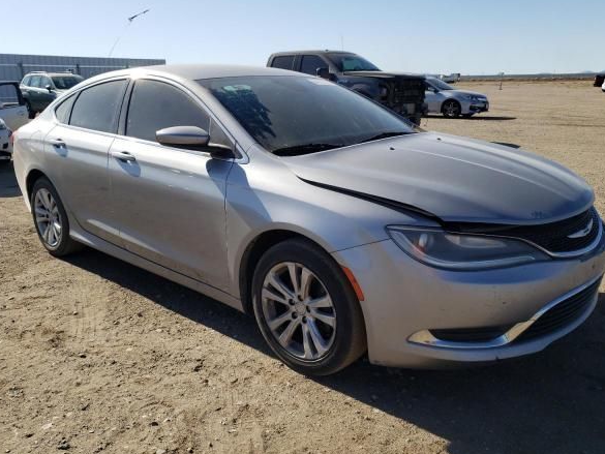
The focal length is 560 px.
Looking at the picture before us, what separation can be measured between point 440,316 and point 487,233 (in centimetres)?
44

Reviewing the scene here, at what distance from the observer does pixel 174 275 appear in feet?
12.2

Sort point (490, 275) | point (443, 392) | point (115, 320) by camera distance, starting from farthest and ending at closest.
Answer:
1. point (115, 320)
2. point (443, 392)
3. point (490, 275)

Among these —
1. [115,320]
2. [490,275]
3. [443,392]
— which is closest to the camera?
[490,275]

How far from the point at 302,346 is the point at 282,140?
3.98ft

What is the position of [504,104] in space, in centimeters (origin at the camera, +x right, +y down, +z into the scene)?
(953, -577, 2617)

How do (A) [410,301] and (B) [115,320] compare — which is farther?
(B) [115,320]

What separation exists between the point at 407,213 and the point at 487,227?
1.20ft

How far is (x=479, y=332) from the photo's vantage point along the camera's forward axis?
8.42 ft

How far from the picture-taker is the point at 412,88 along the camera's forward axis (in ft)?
39.7

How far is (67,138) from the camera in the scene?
4498 millimetres

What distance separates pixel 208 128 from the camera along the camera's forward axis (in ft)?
11.2

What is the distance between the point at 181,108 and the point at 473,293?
2.23 meters

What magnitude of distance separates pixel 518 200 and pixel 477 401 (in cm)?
104

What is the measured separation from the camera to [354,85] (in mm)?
11654

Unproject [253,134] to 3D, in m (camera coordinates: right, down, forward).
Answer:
(-0.29, -0.55, 3.29)

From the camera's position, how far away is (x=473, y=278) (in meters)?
2.47

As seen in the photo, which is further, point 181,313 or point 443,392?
point 181,313

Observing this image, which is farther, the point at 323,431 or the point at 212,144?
the point at 212,144

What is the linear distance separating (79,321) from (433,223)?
102 inches

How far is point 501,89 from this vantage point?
4575 cm

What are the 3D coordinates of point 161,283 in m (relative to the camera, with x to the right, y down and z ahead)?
(-1.12, 0.45, 4.43)

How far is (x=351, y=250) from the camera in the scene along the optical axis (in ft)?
8.65
